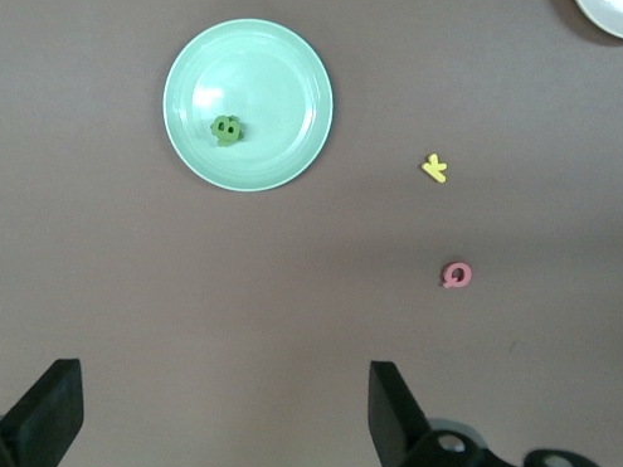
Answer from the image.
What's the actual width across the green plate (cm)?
19.7 cm
